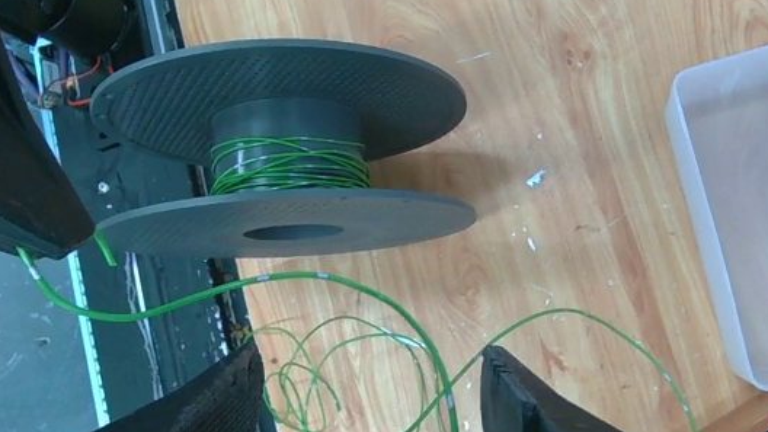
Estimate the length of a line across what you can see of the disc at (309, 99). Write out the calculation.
Real size: about 17.9 cm
Opposite edges: (90, 105), (462, 95)
Apparent size = sqrt((462 - 90)^2 + (105 - 95)^2) = 372 px
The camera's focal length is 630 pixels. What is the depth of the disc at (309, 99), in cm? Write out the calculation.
Distance = focal length * real size / apparent size = 630 * 17.9 / 372 = 30.3 cm
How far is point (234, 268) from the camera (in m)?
0.477
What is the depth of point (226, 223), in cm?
28.8
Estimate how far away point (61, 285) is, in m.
0.519
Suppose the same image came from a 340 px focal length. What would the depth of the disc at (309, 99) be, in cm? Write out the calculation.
Distance = focal length * real size / apparent size = 340 * 17.9 / 372 = 16.4 cm
